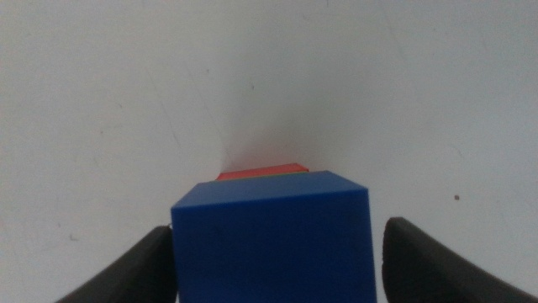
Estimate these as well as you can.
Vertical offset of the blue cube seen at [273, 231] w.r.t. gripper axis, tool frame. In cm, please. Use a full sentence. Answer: In tool coordinates, the vertical delta from the gripper's pointing axis to the blue cube seen at [273, 231] is 1.3 cm up.
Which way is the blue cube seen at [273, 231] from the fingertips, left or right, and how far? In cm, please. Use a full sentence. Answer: The left/right displacement of the blue cube seen at [273, 231] relative to the tool tip is 0.4 cm to the left.
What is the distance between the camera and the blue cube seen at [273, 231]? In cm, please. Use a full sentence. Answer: The blue cube seen at [273, 231] sits 10.2 cm from the camera.
